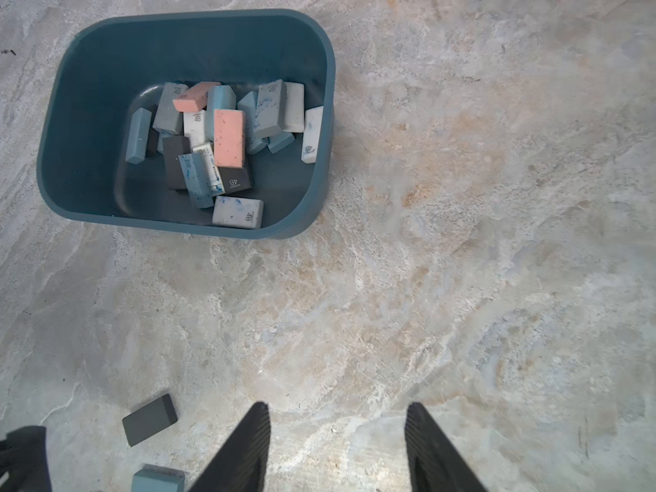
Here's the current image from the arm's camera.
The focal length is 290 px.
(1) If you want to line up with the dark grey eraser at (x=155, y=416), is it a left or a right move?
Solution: Left.
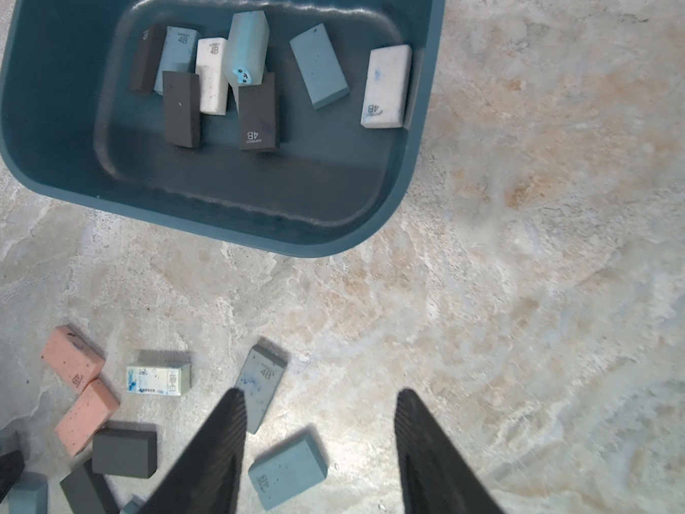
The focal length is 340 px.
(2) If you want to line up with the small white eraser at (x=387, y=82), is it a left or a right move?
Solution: Right.
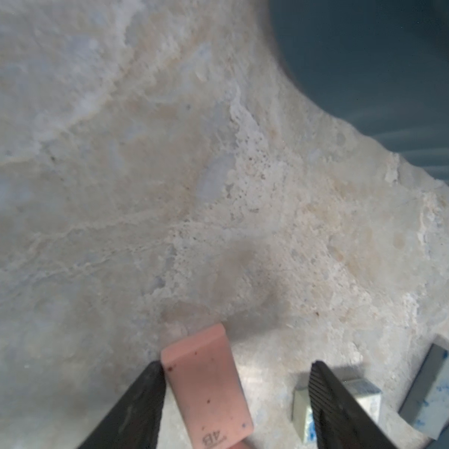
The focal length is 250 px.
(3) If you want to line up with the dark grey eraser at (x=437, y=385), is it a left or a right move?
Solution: Right.
